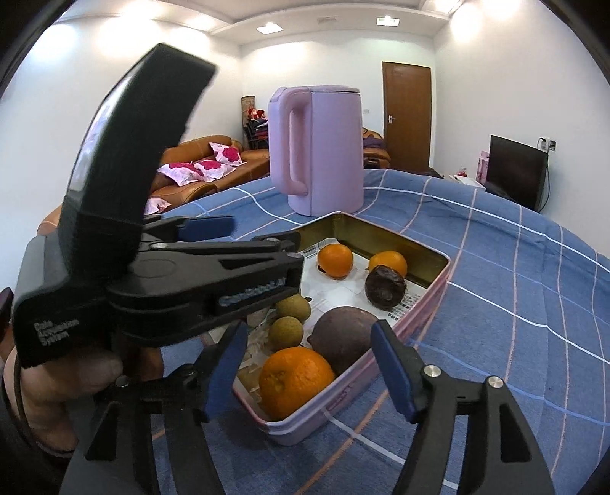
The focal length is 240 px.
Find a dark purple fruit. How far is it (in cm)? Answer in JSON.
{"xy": [384, 286], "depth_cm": 18.8}
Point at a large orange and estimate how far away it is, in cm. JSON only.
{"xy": [295, 373], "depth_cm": 11.3}
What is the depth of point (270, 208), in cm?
40.2
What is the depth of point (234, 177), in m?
2.252
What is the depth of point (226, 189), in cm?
214.9
